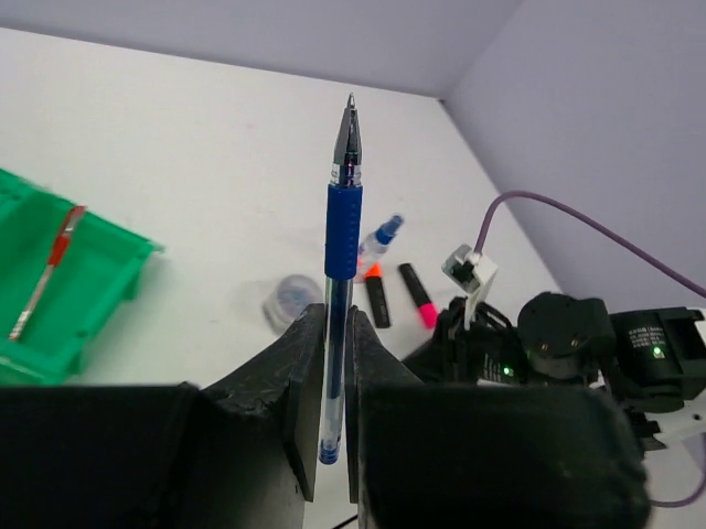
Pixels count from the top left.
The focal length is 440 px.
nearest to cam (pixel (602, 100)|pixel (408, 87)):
pixel (602, 100)
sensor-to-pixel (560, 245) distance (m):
0.872
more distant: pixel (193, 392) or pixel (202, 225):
pixel (202, 225)
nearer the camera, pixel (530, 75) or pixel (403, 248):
pixel (403, 248)
